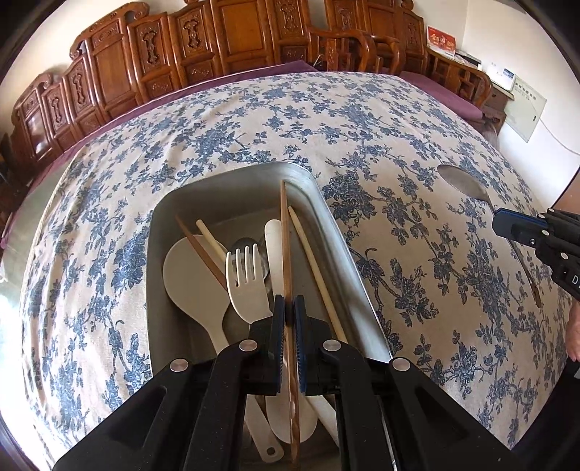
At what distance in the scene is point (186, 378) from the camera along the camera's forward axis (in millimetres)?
61

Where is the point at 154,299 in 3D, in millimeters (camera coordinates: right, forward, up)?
(-84, 117, -32)

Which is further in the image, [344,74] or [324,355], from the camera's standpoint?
[344,74]

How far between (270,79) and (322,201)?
0.48 meters

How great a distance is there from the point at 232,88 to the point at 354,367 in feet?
1.83

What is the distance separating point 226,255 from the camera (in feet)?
0.48

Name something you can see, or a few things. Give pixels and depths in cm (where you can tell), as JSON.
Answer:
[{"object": "cream fork", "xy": [249, 299], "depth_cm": 13.4}, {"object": "cream rice paddle", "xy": [191, 283], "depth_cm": 14.3}, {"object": "open metal utensil box", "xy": [323, 208], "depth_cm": 14.5}, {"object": "dark wooden chopstick", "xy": [286, 253]}]

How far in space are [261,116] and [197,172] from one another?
0.500 ft

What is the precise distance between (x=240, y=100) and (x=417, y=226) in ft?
1.25

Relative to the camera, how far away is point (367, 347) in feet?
0.40

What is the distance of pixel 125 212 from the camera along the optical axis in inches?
8.71

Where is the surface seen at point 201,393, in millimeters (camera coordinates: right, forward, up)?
(-32, 63, -53)

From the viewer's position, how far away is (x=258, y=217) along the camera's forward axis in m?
0.20

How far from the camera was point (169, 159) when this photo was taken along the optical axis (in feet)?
0.88

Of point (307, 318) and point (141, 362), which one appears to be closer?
point (307, 318)

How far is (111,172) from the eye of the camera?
0.901 ft

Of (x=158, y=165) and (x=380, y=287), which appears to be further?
(x=158, y=165)

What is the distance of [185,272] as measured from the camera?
0.14m
